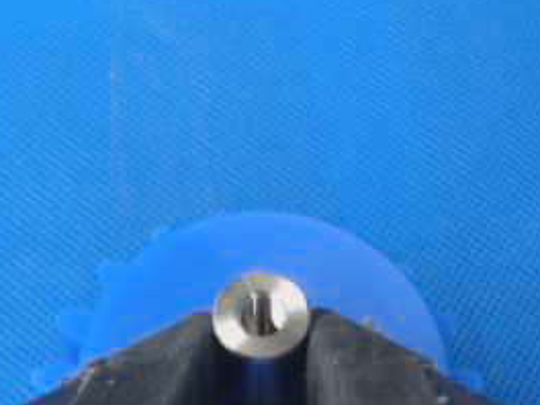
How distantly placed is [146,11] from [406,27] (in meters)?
0.04

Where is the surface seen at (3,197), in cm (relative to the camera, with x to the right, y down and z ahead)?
(-4.3, -0.1, 21.5)

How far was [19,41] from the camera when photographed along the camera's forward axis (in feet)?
0.75

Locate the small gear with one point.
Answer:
(340, 256)

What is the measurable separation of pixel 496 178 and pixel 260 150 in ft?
0.13

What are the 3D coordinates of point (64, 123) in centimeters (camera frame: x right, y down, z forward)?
(-3.4, -1.3, 22.2)

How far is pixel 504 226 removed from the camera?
0.700 feet

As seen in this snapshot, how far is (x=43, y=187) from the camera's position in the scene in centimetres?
21.6

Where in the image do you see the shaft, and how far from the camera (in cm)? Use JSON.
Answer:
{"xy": [260, 307], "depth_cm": 15.6}

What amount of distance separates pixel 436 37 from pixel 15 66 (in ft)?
0.24

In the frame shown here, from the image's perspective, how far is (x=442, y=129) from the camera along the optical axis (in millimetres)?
222

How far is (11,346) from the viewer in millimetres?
202

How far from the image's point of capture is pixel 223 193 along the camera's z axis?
21.5 cm

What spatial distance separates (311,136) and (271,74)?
0.54 inches

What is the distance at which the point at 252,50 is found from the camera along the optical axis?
0.23 m

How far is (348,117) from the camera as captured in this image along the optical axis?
0.731 feet
